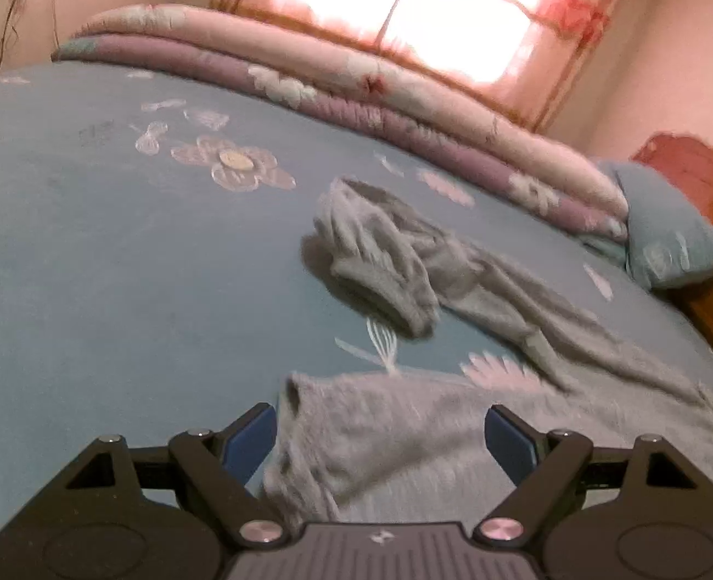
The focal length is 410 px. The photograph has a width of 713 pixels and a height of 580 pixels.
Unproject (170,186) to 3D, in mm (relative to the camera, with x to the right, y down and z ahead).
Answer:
(-202, -113, 400)

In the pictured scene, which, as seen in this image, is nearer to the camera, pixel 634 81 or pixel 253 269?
pixel 253 269

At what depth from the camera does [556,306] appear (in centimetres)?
49.7

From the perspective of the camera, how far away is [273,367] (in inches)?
10.18

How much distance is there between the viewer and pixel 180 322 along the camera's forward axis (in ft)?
0.84

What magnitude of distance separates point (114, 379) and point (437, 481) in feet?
0.67

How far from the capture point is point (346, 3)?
193.7 centimetres

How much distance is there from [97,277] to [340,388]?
0.20 meters

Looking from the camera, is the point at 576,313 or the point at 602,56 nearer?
the point at 576,313

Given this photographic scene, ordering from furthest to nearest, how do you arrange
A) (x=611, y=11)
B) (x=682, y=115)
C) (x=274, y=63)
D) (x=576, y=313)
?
(x=611, y=11)
(x=682, y=115)
(x=274, y=63)
(x=576, y=313)

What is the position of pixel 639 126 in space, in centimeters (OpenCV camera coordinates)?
(147.6, -90.1, 164.9)

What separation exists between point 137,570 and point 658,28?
290.0 cm

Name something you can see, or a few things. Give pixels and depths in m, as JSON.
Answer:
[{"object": "blue flowered bed sheet", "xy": [112, 273], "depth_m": 0.266}, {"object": "grey garment", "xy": [414, 438], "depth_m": 0.253}, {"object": "folded quilt", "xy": [386, 92], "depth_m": 0.923}]

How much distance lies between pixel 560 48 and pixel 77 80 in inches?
97.85

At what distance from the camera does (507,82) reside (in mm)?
2129

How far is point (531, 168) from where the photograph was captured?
1.00 m

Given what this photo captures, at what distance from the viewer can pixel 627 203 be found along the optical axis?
41.42 inches

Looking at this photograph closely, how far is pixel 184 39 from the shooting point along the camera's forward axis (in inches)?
33.73
